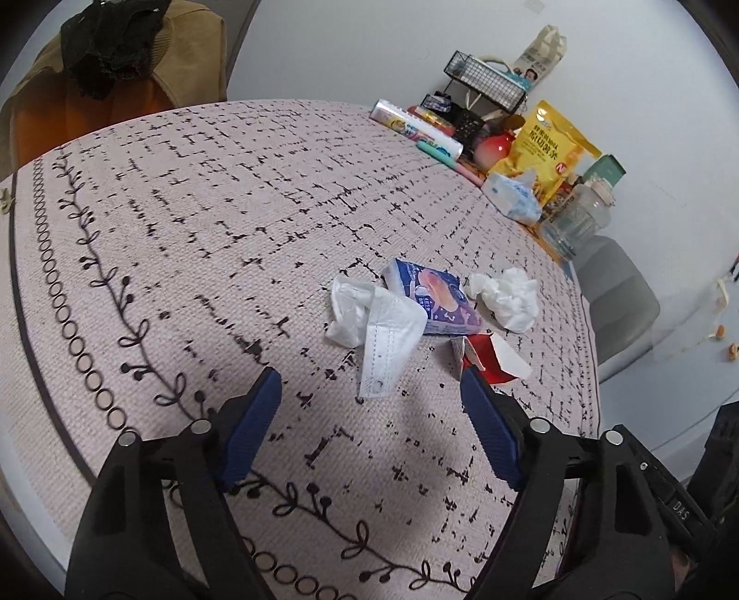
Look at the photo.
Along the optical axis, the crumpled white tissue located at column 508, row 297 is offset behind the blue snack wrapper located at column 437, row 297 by 1.4 inches.
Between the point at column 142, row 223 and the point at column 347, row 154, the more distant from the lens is the point at column 347, row 154.
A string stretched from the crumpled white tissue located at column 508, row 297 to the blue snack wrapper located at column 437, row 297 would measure 3.3 inches.
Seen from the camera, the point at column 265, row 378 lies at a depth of 3.8 inches.
